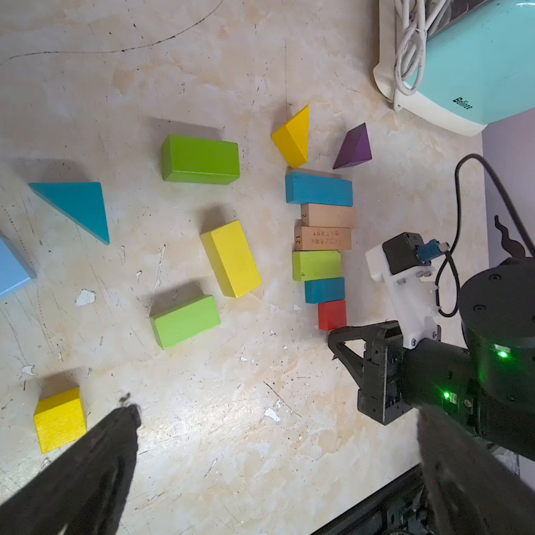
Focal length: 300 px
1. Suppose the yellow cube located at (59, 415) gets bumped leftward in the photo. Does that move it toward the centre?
no
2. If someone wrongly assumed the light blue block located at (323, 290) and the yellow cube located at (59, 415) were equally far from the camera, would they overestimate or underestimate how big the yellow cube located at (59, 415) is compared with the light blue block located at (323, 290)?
overestimate
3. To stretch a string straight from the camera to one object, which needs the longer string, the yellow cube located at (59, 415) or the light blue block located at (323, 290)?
the light blue block
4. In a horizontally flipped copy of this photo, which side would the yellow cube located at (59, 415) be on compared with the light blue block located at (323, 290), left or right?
right
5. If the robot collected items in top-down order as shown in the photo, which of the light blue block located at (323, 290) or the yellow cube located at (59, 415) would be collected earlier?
the light blue block
